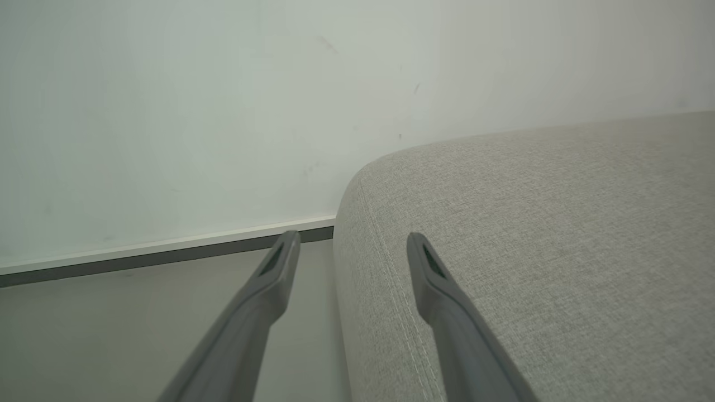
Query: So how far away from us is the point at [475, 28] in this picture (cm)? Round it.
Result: Roughly 47 centimetres.
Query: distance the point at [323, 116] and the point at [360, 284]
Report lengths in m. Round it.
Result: Roughly 0.39 metres.
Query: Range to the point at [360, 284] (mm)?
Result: Roughly 237 millimetres from the viewpoint.
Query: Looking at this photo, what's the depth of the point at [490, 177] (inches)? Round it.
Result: 10 inches, roughly.
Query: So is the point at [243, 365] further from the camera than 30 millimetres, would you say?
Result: yep
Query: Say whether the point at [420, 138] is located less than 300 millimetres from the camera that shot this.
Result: nope
